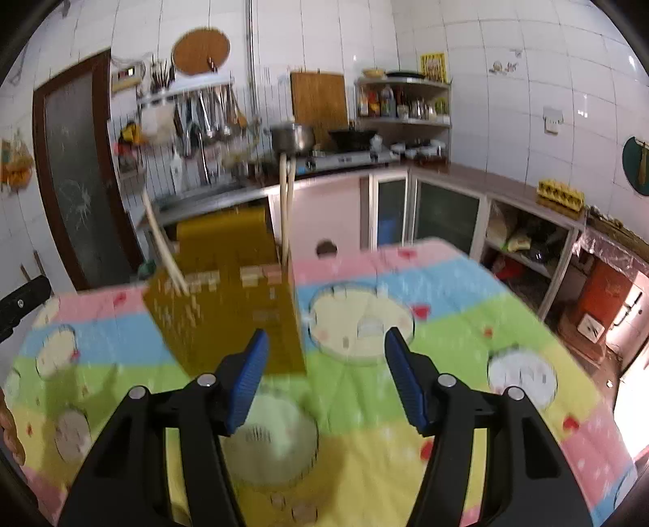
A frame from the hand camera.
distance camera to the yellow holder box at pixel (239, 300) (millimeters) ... 209
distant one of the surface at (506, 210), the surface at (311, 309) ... surface at (506, 210)
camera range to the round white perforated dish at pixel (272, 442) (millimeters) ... 191
